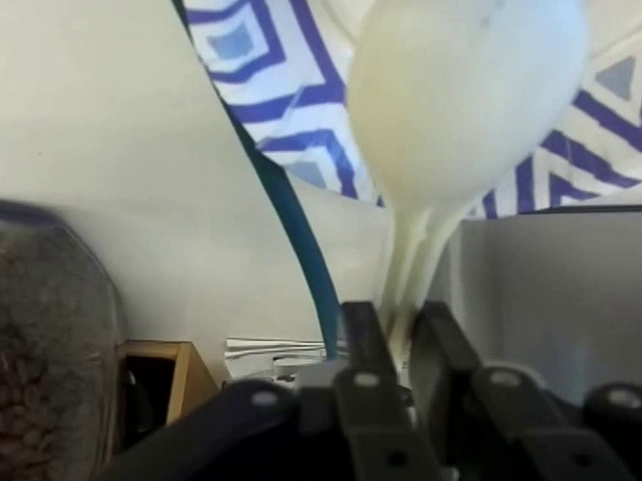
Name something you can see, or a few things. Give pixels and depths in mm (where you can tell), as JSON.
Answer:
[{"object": "bowl", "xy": [305, 111], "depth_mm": 207}, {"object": "white spoon", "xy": [466, 71]}]

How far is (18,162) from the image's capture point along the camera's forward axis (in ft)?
0.94

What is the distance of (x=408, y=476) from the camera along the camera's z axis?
9.4 cm

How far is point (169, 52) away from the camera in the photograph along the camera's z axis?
0.753 ft

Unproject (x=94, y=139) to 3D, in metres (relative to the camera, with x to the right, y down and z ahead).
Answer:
(-0.088, -0.039, 0.272)

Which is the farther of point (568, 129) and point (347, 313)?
point (568, 129)

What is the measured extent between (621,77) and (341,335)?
11.6 centimetres

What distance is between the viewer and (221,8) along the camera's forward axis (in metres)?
0.17

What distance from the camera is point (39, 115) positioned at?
0.856 feet

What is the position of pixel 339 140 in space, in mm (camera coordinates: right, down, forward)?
(5, -29, 215)

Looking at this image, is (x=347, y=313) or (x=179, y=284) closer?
(x=347, y=313)

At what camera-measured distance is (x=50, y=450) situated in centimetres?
29.1

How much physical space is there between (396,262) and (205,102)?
11.6 cm

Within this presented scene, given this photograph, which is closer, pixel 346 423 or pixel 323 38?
pixel 346 423

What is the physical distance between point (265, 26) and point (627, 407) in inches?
4.89

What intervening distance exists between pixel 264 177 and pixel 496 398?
0.12 metres

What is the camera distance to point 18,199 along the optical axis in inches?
12.33

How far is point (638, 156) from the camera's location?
8.23 inches
